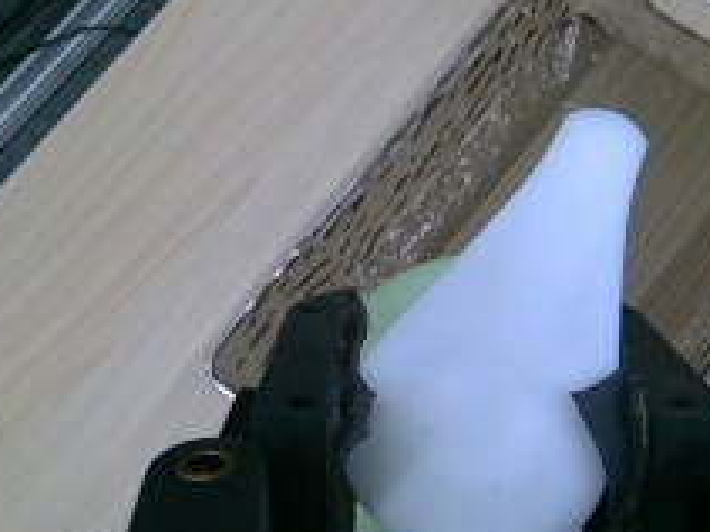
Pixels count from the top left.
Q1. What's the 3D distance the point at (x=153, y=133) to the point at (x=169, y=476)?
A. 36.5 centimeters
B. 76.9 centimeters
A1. A

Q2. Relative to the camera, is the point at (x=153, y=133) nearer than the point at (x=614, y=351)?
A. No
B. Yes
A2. A

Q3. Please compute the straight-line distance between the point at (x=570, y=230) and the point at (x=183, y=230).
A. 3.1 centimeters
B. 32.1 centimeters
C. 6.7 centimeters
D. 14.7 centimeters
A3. B

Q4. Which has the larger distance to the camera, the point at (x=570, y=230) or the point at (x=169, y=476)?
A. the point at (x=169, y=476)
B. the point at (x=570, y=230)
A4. B

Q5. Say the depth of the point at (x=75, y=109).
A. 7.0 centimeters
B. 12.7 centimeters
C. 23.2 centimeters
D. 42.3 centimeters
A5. D

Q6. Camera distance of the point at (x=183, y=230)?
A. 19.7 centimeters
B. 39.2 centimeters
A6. B

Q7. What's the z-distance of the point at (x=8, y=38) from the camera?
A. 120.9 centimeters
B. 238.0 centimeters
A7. A

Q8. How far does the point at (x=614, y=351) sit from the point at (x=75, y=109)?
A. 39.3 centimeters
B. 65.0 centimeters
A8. A

